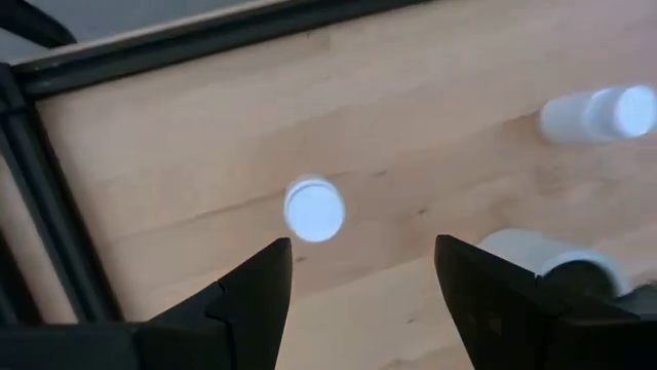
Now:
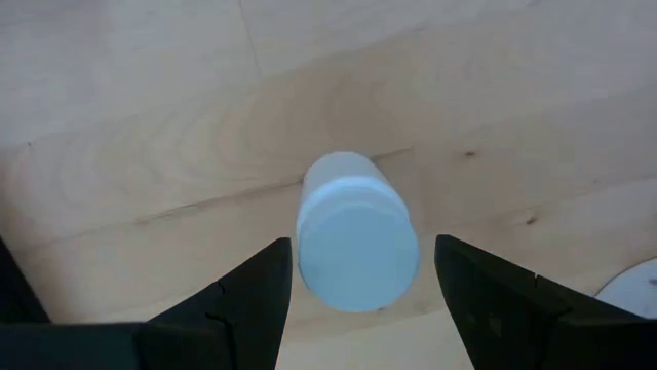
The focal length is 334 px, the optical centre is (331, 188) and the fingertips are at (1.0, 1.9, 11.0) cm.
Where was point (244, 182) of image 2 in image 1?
[246, 195]
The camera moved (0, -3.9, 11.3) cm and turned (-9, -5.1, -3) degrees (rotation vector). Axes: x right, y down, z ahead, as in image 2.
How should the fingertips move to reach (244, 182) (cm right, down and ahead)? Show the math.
Match in image 1: (246, 195)
Lens distortion: small
Without the rotation = (246, 195) rotated by (9, 5.1, 3) degrees = (278, 139)
Disparity in y = 139 - 182 = -43 px
Pixels from centre = 139 - 188 = -49 px
Depth = (focal length × move down - pixels from centre × move ahead) / disparity = (334 × (-3.9) - (-49) × 11.3) / (-43) = (-1302.6 - (-553.7)) / (-43) = -748.9 / (-43) = 17.4 cm
Right of the camera = (x - centre x) × depth / focal length = (244 - 331) × 17.4 / 334 = -4.5 cm
Down from the camera = (y - centre y) × depth / focal length = (182 - 188) × 17.4 / 334 = -0.3 cm
From the fingertips = (right, down, depth) - fingertips = (-4.5, -0.3, 17.4) - (1.0, 1.9, 11.0) = (-5.5, -2.2, 6.4) cm
If I closed now, would that point be between the fingertips? no
